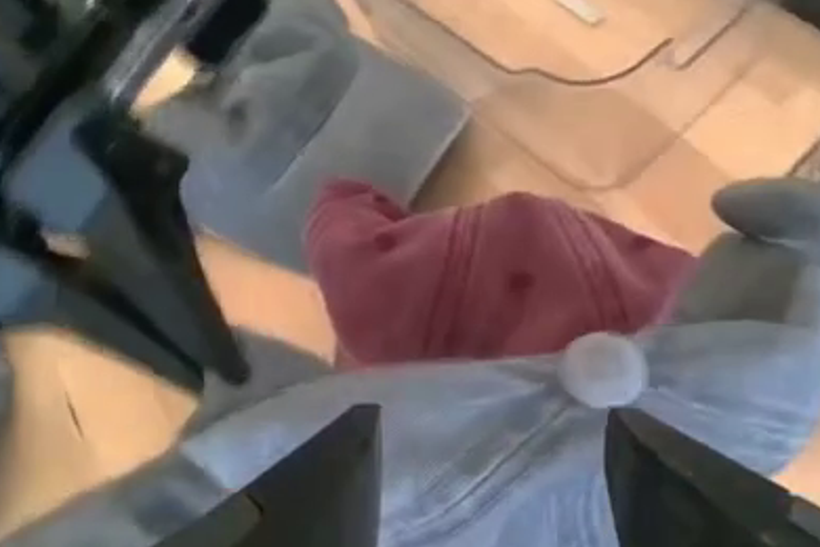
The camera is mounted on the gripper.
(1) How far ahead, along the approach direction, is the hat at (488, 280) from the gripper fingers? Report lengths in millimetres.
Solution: 191 millimetres
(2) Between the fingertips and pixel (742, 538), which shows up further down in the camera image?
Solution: pixel (742, 538)
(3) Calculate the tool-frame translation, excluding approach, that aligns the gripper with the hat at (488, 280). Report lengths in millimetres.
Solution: 11 millimetres to the right, 29 millimetres down
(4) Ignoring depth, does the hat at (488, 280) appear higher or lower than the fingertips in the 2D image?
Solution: higher
